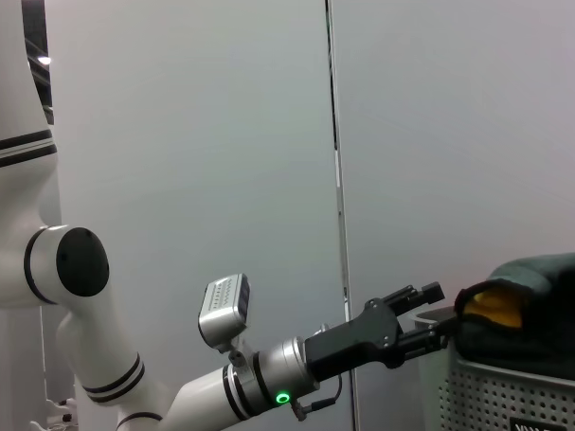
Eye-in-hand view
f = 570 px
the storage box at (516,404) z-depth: 20 inches.
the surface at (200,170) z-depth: 30 inches.
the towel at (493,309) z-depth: 22 inches.
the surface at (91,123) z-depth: 31 inches.
